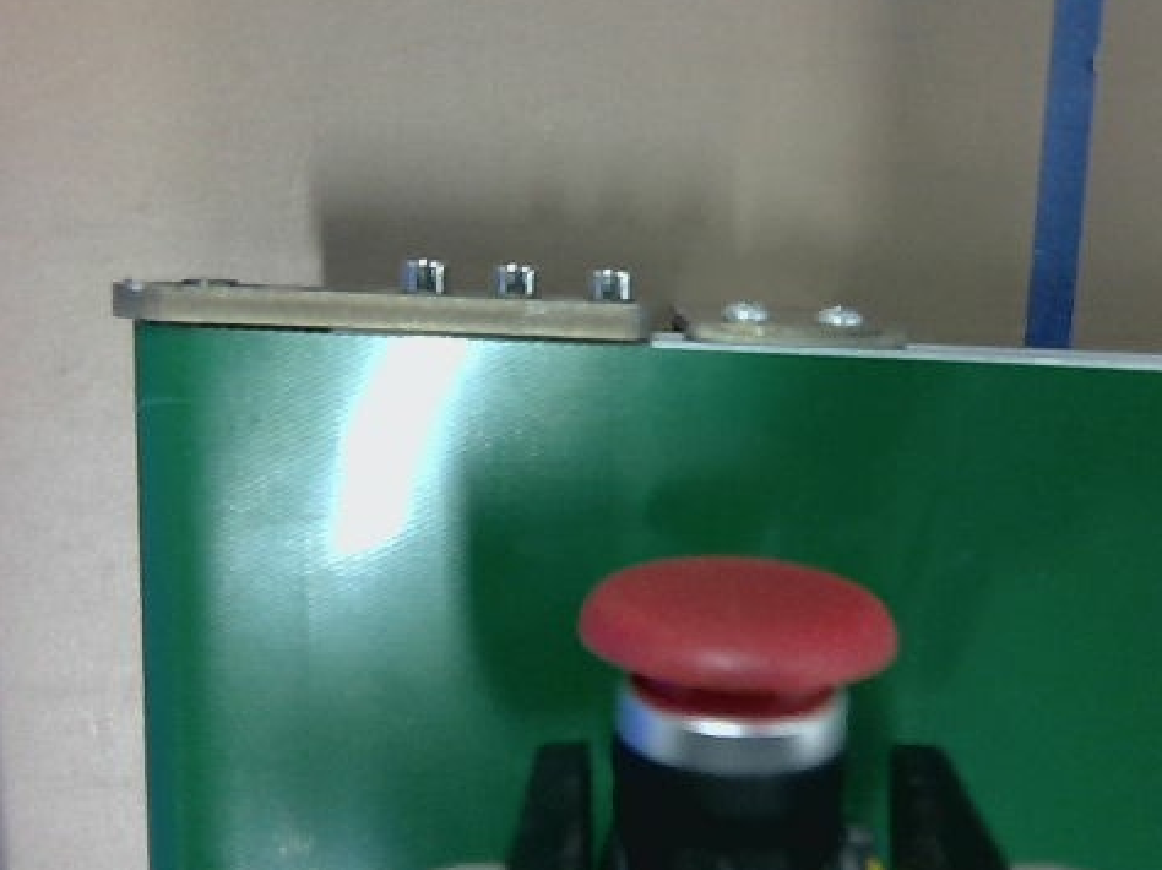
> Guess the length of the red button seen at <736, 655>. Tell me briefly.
The object referred to as the red button seen at <736, 655> is roughly 41 mm long.
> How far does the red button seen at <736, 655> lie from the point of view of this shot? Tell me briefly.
The red button seen at <736, 655> appears at a camera distance of 138 mm.
